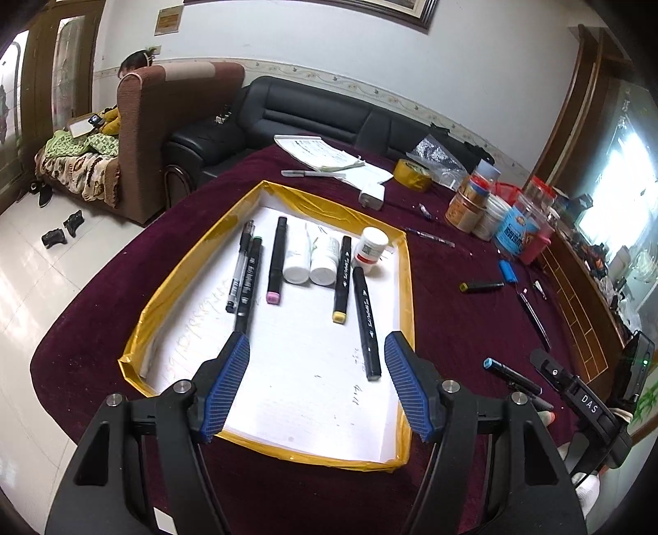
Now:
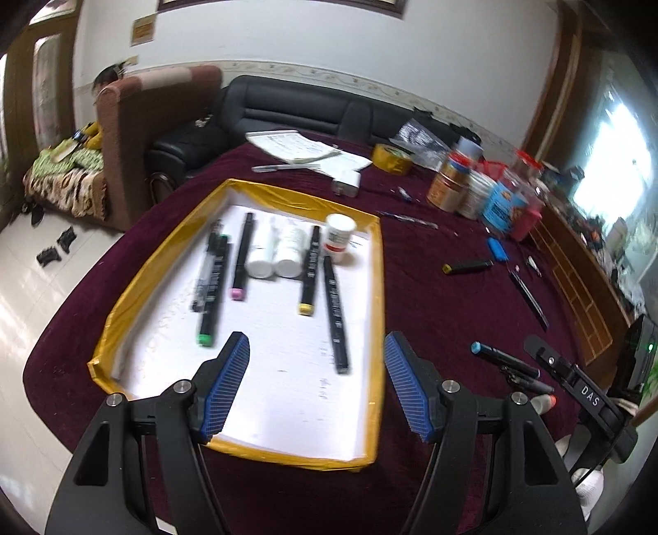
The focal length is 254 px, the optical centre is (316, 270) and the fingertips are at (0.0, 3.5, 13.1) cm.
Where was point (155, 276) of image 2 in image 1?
[188, 273]
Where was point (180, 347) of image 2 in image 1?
[214, 347]
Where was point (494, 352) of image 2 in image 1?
[504, 368]
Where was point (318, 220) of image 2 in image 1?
[350, 231]
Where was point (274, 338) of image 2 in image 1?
[309, 344]
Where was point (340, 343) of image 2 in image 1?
[372, 352]
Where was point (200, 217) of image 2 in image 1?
[233, 216]
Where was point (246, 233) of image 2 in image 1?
[280, 238]
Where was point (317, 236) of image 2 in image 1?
[348, 246]
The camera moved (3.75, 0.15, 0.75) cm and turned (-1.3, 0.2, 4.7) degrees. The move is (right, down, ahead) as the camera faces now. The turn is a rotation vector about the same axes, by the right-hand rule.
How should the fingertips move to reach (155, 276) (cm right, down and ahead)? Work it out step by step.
Same point in image 1: (188, 273)
Lens distortion: too large to triangulate
Estimated depth ≈ 21.7 cm
Right of the camera ≈ -16.1 cm
Down from the camera ≈ 0.6 cm
From the fingertips = (right, down, depth) - fingertips = (-16.1, 0.6, 21.7) - (0.0, 3.5, 13.1) = (-16.1, -2.9, 8.6) cm
Would closing now pinch that exact spot? no
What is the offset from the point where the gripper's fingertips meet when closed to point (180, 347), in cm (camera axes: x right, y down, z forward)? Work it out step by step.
Same point in image 1: (214, 347)
Lens distortion: too large to triangulate
Estimated depth ≈ 19.7 cm
Right of the camera ≈ -12.2 cm
Down from the camera ≈ 6.9 cm
From the fingertips = (right, down, depth) - fingertips = (-12.2, 6.9, 19.7) - (0.0, 3.5, 13.1) = (-12.2, 3.4, 6.6) cm
Would closing now pinch that exact spot? no
